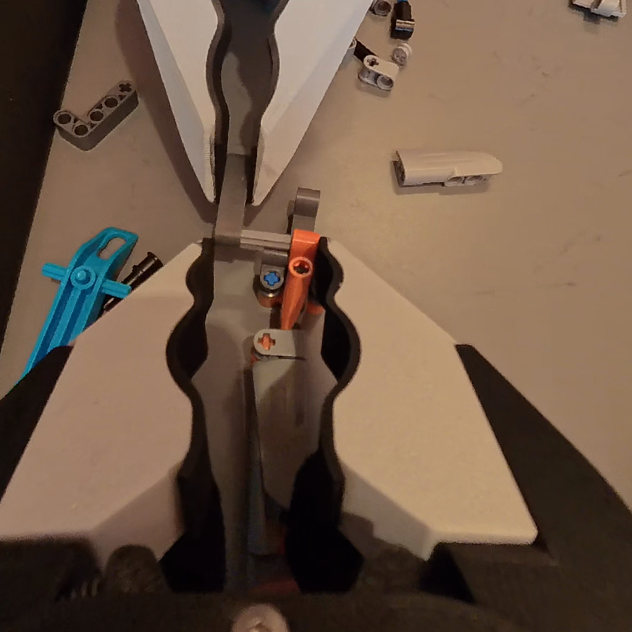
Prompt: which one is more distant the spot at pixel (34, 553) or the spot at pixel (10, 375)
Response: the spot at pixel (10, 375)

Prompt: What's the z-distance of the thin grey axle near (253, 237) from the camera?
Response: 5.8 in

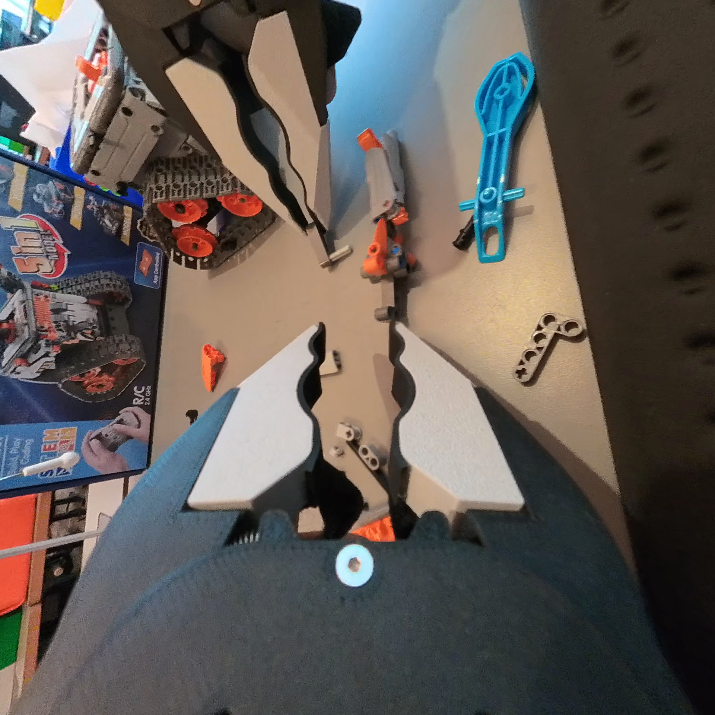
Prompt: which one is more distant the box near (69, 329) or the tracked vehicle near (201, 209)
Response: the box

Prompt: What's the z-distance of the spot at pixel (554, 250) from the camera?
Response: 5.2 in

